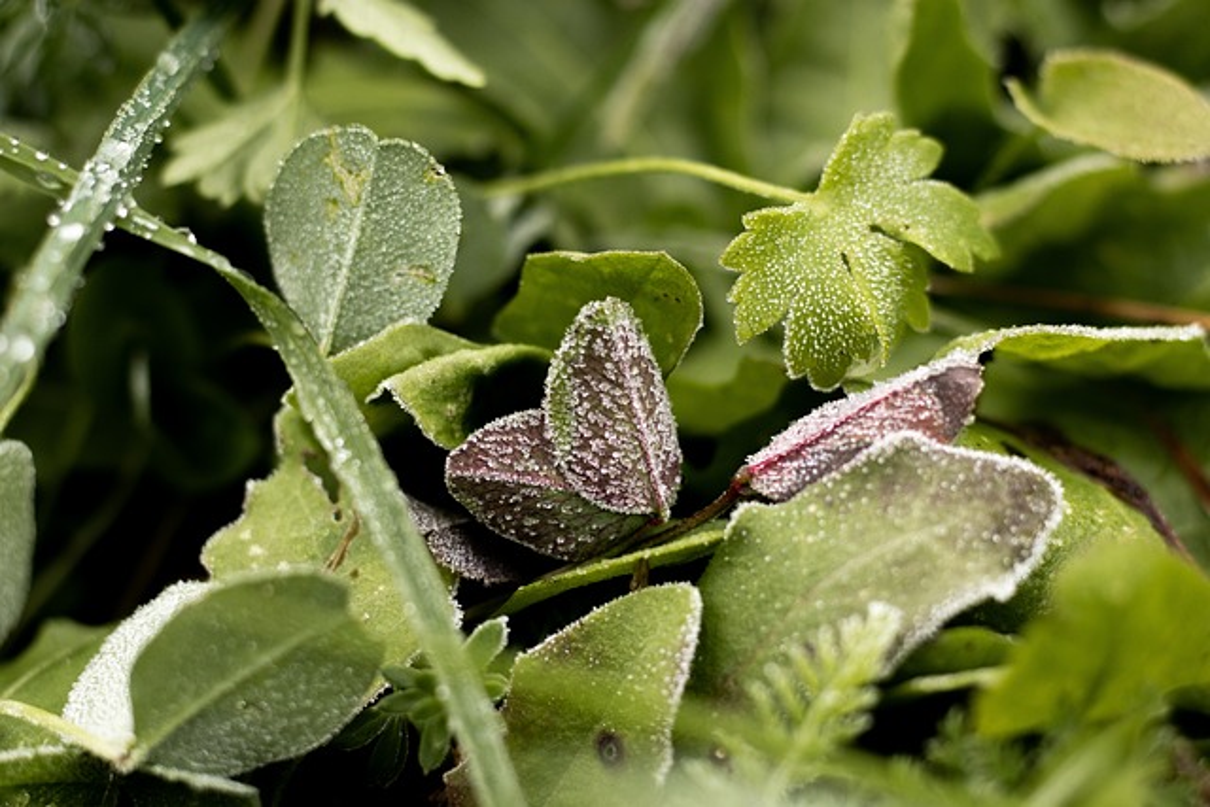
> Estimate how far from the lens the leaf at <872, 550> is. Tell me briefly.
Its depth is about 12.3 cm.
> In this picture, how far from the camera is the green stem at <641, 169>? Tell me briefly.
The green stem at <641, 169> sits about 15.9 cm away.
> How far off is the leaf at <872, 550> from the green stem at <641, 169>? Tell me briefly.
I get 4.7 cm.
